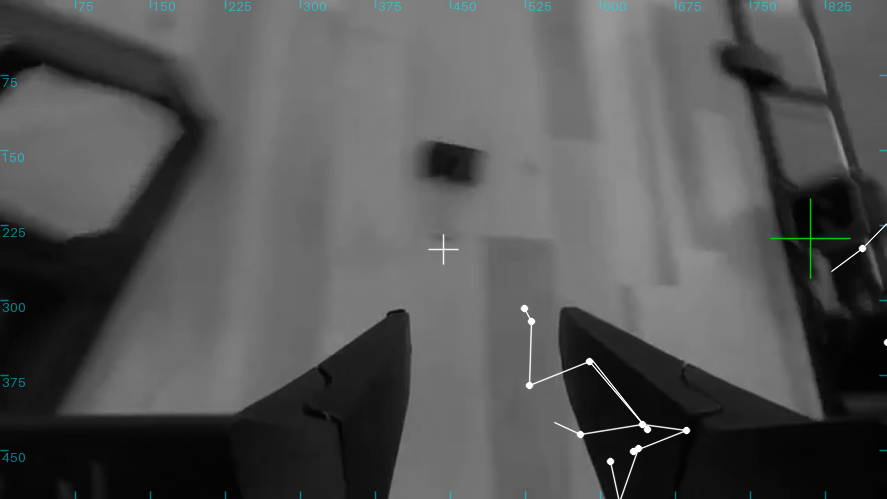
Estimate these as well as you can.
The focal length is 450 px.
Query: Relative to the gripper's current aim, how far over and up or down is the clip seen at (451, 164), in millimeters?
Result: left by 8 mm and up by 14 mm
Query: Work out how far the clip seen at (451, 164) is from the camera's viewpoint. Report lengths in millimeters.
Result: about 266 mm
